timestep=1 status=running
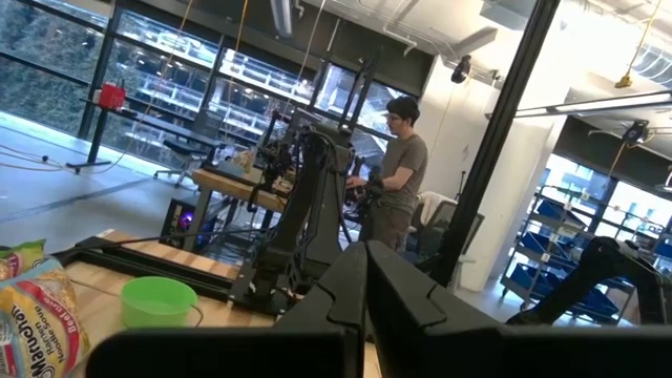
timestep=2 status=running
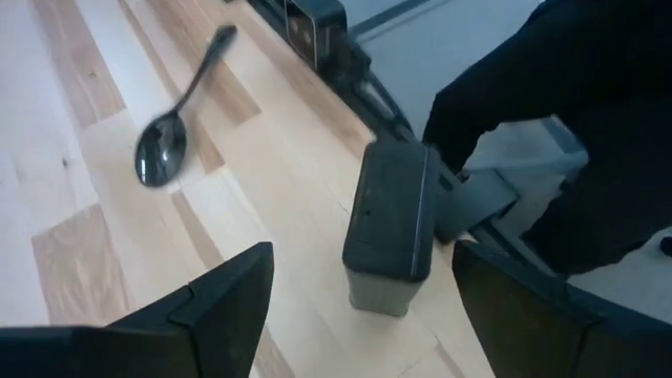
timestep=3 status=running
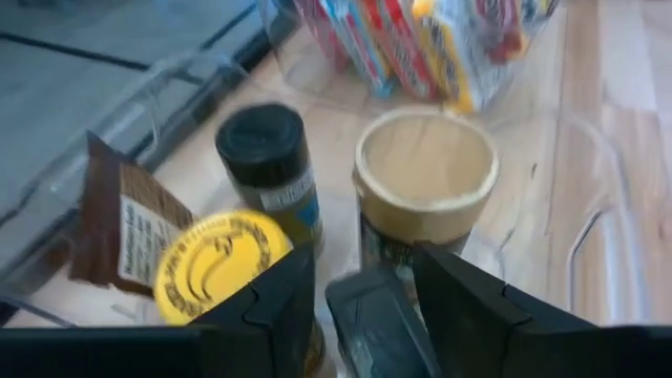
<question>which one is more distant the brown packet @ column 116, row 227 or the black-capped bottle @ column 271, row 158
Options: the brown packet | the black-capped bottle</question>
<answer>the black-capped bottle</answer>
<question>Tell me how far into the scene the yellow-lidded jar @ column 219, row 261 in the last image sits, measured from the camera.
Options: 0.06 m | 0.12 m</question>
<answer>0.12 m</answer>
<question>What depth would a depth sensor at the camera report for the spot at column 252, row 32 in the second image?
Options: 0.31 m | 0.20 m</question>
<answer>0.31 m</answer>
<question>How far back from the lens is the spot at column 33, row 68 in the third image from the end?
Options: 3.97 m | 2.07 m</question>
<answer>3.97 m</answer>
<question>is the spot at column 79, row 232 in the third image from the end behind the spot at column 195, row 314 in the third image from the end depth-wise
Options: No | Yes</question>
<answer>Yes</answer>
